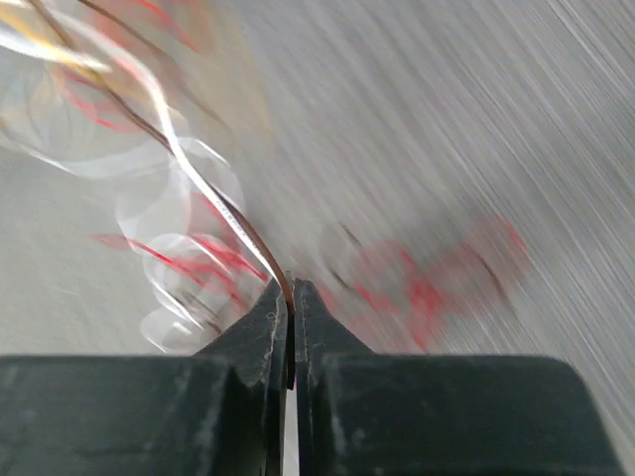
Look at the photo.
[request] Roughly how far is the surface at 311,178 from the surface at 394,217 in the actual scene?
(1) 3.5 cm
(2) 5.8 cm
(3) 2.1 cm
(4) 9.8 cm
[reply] (2)
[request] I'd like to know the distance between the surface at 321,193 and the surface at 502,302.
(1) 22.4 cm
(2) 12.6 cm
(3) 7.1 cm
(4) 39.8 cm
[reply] (2)
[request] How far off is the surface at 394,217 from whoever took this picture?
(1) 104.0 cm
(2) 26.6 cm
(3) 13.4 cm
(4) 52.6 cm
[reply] (2)
